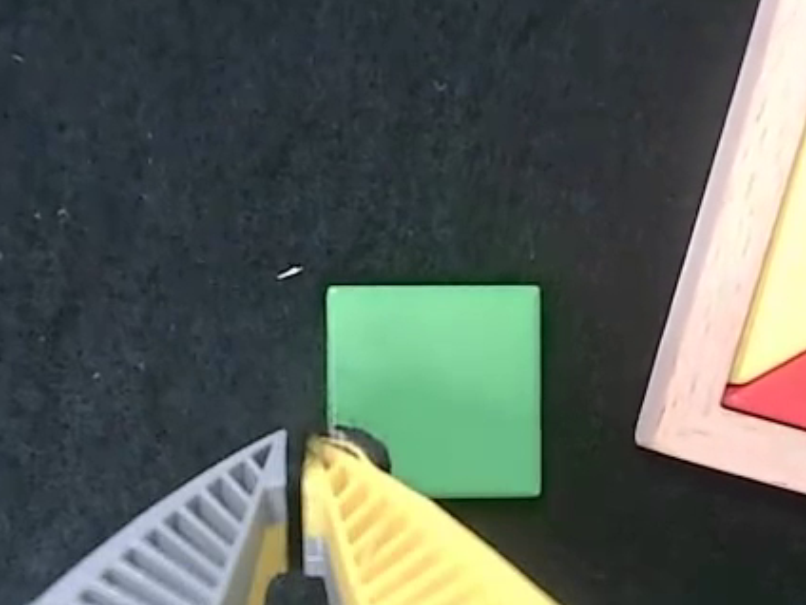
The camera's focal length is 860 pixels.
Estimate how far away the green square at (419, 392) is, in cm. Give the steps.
Actual size ~ 3.5 cm
Edges: (327, 392), (540, 392)
Size in the image = 540 - 327 = 213 px
Depth = focal length * actual size / size in the image = 860 * 3.5 / 213 = 14.1 cm
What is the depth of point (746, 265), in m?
0.15
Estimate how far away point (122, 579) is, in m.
0.10
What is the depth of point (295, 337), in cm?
15.1
